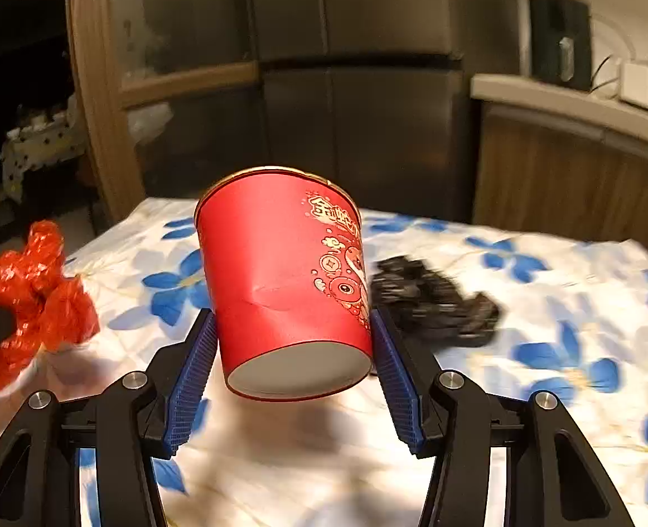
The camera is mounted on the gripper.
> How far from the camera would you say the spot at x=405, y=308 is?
roughly 0.208 m
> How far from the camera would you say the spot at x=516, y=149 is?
roughly 0.685 m
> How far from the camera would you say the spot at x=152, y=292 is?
roughly 0.276 m
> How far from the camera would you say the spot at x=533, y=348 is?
roughly 0.210 m
